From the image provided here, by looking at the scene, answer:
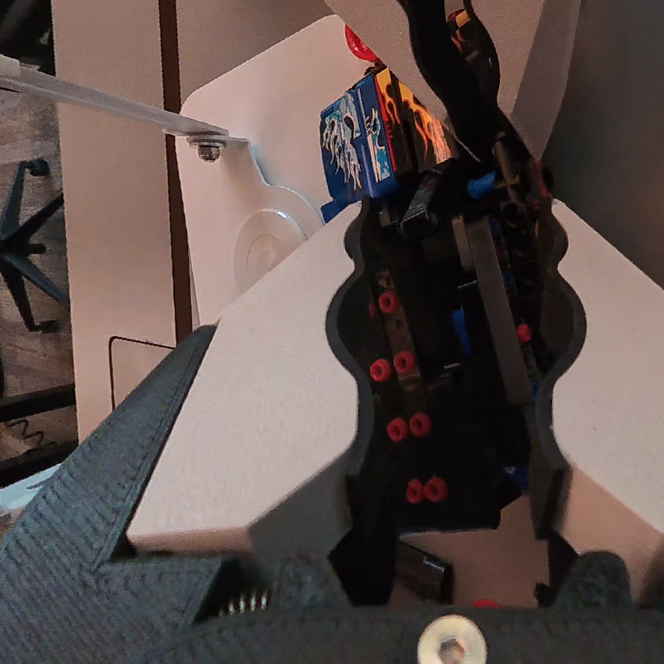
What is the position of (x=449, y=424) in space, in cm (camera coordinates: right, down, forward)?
(3.1, 2.2, 14.1)

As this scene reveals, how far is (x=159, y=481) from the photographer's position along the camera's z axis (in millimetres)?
77

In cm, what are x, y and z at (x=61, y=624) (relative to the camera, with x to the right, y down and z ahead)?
(-2.4, 2.8, 6.6)

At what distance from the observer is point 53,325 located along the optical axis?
2.498m

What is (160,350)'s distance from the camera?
423 millimetres

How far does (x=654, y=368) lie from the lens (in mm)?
76

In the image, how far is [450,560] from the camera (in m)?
0.258

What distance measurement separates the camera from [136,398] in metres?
0.089

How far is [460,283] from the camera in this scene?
14.8 cm

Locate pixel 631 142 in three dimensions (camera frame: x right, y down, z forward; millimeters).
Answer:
(103, -65, 168)

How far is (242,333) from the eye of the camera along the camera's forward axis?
0.319ft

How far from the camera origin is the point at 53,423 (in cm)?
238.5
